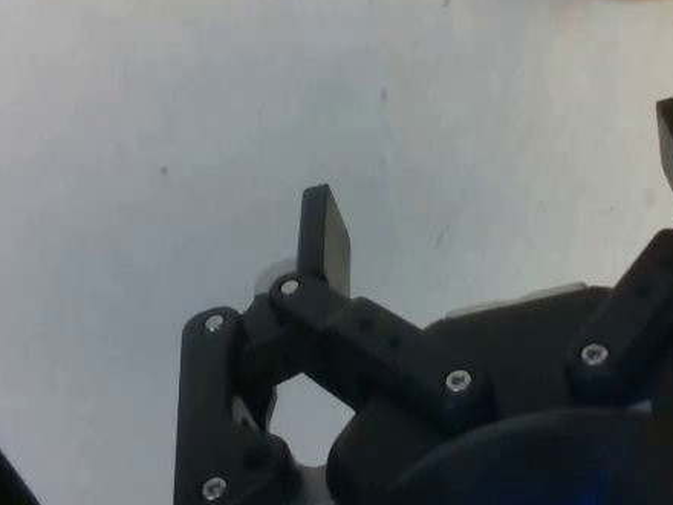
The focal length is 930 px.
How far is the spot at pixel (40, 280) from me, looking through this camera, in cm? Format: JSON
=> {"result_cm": 50.0}
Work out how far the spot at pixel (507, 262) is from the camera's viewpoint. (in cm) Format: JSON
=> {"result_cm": 45.7}
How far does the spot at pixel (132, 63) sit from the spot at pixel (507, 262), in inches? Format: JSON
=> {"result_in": 7.8}
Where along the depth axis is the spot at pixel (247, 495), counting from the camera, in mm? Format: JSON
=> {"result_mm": 147}
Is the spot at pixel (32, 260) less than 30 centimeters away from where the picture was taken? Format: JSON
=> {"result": false}
